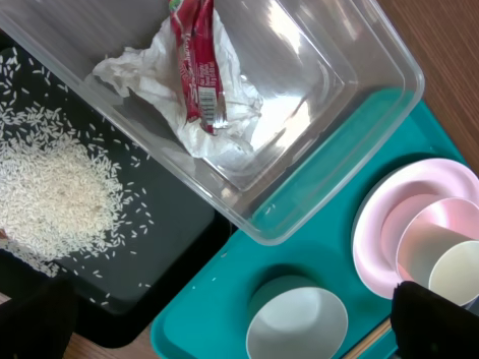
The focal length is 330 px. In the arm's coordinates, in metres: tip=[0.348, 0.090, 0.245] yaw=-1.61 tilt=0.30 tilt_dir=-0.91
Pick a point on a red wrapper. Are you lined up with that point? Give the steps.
Red wrapper: pixel (195, 44)
Going straight down, the gripper lands at: (186, 168)
Offset right in the image: about 0.014 m
Offset up in the image: about 0.092 m
Image right, in the arm's axes = (cos(yaw), sin(yaw)) = (cos(-1.61), sin(-1.61)) = (-0.039, -0.999)
Image up, in the arm's axes = (-sin(yaw), cos(yaw)) = (0.999, -0.039)
Move = offset right * image right + offset up * image up = 0.014 * (-0.039, -0.999) + 0.092 * (0.999, -0.039) = (0.091, -0.018) m
Goal = tip + move = (0.348, 0.090) + (0.091, -0.018) = (0.439, 0.072) m
Length of the move = sqrt(0.091^2 + (-0.018)^2) = 0.093 m
Lined up (within 0.02 m)? 0.093 >= 0.02, so no
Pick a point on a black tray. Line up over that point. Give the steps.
Black tray: pixel (177, 248)
Going straight down, the gripper lands at: (186, 168)
Offset right in the image: about -0.006 m
Offset up in the image: about -0.111 m
Image right, in the arm's axes = (cos(yaw), sin(yaw)) = (cos(-1.61), sin(-1.61)) = (-0.039, -0.999)
Image up, in the arm's axes = (-sin(yaw), cos(yaw)) = (0.999, -0.039)
Move = offset right * image right + offset up * image up = -0.006 * (-0.039, -0.999) + (-0.111) * (0.999, -0.039) = (-0.111, 0.010) m
Goal = tip + move = (0.348, 0.090) + (-0.111, 0.010) = (0.237, 0.100) m
Length of the move = sqrt((-0.111)^2 + 0.010^2) = 0.111 m
Lined up already (within 0.02 m)? 0.111 >= 0.02, so no
